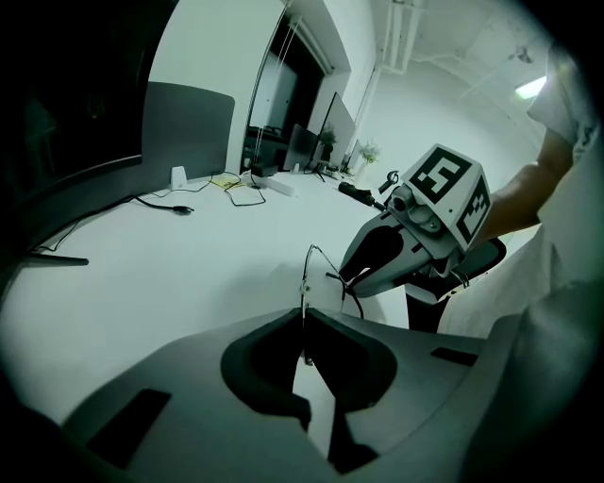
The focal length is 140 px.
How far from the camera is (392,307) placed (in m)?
0.207

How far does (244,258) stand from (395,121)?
297.1 centimetres

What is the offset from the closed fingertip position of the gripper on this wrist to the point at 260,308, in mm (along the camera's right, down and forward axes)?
(-56, 28, 44)

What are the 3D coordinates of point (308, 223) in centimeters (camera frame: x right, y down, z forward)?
(1.6, -4.2, 34.7)

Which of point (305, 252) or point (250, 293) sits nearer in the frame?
point (250, 293)

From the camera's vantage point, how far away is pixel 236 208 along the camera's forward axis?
0.302 meters

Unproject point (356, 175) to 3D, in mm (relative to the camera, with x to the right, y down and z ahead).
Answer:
(442, -520, 1055)

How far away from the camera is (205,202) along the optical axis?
0.940 ft

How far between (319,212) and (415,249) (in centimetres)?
31.0

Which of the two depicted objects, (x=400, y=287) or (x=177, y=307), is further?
(x=400, y=287)

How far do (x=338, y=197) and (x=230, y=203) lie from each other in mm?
474

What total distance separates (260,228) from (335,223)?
0.703 ft

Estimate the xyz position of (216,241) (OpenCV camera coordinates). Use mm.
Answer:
(-139, 2, 213)

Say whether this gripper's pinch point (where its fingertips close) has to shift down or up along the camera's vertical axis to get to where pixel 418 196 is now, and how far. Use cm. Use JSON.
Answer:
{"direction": "up", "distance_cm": 9.9}

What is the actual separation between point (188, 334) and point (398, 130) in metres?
3.033

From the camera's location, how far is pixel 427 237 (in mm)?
120

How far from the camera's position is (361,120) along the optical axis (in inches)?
72.31

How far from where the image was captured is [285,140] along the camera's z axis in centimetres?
110.6

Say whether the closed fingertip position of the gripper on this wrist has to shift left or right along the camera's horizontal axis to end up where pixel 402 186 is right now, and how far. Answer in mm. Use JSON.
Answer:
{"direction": "right", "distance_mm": 111}

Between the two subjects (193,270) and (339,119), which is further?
(339,119)

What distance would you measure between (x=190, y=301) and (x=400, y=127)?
3042 millimetres

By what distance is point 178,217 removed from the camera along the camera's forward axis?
0.726 ft

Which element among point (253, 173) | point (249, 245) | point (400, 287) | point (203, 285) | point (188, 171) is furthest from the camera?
point (253, 173)

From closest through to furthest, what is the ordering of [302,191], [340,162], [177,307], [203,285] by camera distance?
[177,307] < [203,285] < [302,191] < [340,162]

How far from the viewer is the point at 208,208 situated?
10.69 inches

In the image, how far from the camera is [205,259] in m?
0.178

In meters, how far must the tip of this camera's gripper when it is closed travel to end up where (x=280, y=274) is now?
0.100
